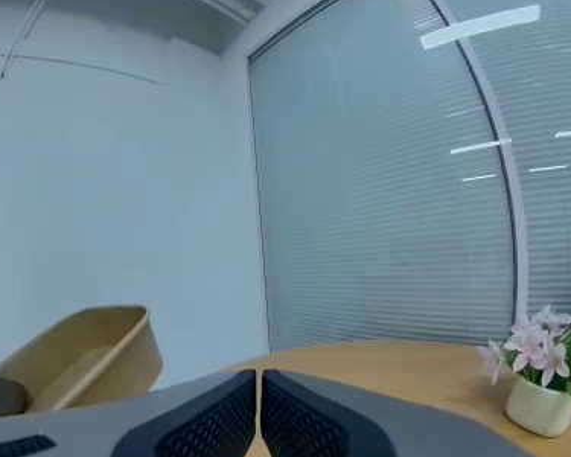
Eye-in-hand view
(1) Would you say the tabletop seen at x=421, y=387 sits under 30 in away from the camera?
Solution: yes
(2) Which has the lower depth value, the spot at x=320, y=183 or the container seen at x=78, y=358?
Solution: the container seen at x=78, y=358
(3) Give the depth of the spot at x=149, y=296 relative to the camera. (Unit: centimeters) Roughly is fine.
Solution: about 94 cm
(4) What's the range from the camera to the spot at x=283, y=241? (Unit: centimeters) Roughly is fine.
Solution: about 107 cm
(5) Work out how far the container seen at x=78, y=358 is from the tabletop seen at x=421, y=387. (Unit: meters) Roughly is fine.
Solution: about 0.59 m
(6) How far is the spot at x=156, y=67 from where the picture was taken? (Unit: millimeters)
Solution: about 1037 mm
